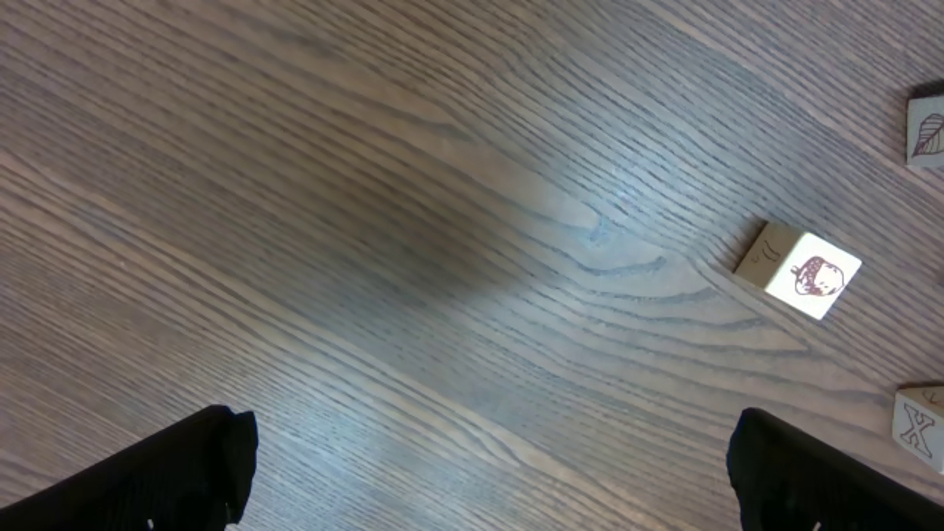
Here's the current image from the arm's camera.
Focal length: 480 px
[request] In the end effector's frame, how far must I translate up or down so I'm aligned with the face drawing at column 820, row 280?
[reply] down: 1.0 in
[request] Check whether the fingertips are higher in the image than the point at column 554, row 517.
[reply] yep
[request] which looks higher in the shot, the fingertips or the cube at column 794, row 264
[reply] the cube at column 794, row 264
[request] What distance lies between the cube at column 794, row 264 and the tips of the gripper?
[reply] 7.1 in
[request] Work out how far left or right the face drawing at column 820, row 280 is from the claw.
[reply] right: 6.0 in
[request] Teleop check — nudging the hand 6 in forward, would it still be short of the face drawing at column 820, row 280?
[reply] nope
